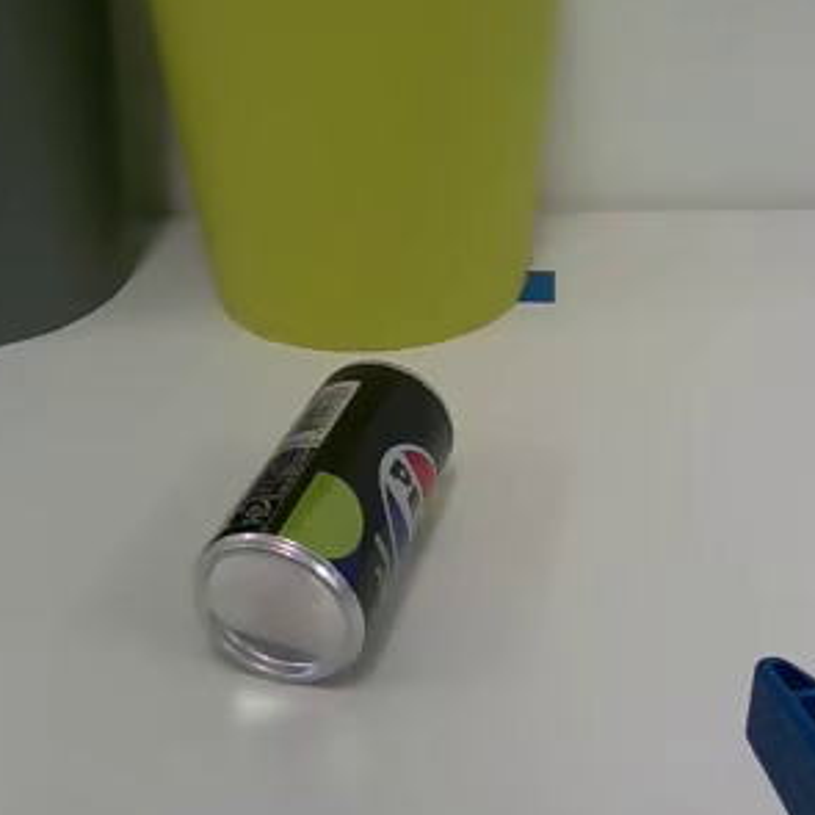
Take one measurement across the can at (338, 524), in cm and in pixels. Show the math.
Physical span ≈ 5.0 cm
Opposite edges: (253, 486), (404, 554)
Span in pixels = √((404 - 253)² + (554 - 486)²) = 166 px
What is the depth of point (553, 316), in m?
0.520
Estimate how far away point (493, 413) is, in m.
0.446
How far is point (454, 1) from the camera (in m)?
0.415
